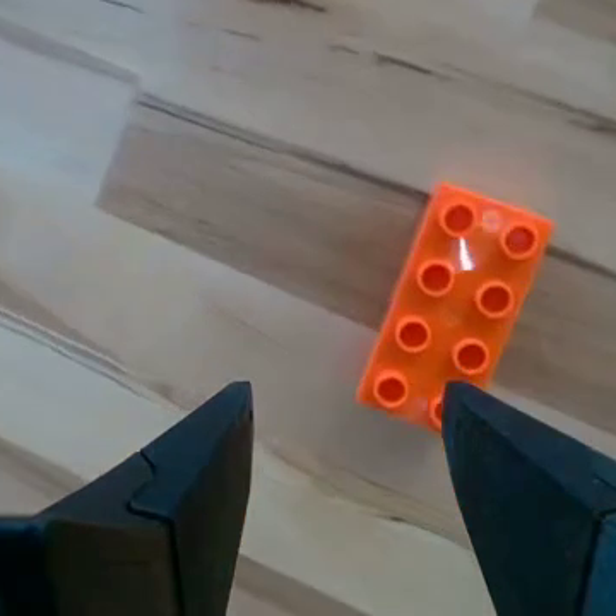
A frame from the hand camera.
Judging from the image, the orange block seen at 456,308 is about 62 mm long.
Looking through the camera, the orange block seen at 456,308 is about 145 mm away.
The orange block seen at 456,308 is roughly 32 mm across.
